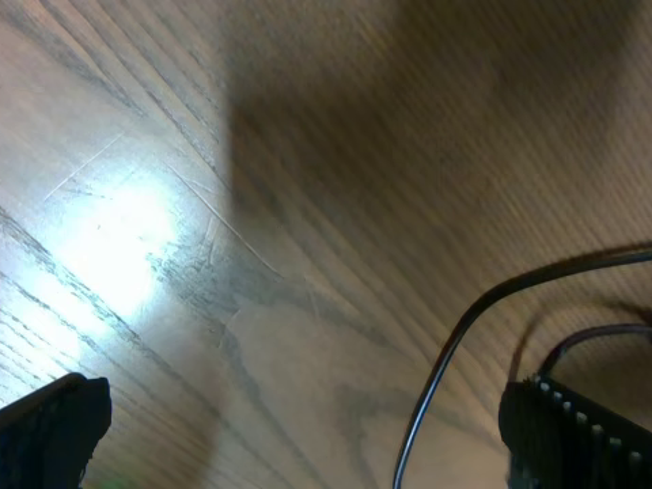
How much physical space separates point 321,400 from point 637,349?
0.527 ft

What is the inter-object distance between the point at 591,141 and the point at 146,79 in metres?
0.18

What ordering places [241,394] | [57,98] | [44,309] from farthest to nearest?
[241,394]
[44,309]
[57,98]

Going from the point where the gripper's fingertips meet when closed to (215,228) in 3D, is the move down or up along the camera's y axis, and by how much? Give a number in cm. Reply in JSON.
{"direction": "up", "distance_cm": 4.0}

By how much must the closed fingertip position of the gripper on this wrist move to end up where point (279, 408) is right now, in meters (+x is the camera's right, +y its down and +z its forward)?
(-0.017, 0.042, 0.109)

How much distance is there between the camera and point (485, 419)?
22.5cm

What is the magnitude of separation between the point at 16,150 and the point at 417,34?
0.15 meters

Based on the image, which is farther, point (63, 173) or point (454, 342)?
point (454, 342)

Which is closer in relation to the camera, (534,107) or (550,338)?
(534,107)

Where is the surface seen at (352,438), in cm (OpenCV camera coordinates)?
(1.3, 9.5, 21.5)

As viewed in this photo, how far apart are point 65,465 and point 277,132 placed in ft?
0.41

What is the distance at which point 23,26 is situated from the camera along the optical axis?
5.70 inches

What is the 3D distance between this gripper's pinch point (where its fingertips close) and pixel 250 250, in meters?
0.09

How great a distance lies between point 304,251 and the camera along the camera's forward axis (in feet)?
0.60

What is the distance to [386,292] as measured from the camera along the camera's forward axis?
0.639 feet

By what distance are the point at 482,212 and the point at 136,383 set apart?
16.8 centimetres

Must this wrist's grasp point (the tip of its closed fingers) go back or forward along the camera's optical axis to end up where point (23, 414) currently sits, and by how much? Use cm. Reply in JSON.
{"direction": "back", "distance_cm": 2.3}

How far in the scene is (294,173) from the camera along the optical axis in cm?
17.3

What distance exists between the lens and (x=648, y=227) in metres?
0.20

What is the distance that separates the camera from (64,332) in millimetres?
179

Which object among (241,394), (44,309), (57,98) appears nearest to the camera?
(57,98)

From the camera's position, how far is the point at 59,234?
16.7cm

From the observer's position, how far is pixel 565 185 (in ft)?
0.63

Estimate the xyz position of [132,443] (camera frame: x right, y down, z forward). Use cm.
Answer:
(-8.9, 9.2, 19.9)

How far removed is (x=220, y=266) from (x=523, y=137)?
0.14m

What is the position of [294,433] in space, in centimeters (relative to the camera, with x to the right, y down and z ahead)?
(-1.5, 9.1, 21.0)

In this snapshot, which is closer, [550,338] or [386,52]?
[386,52]
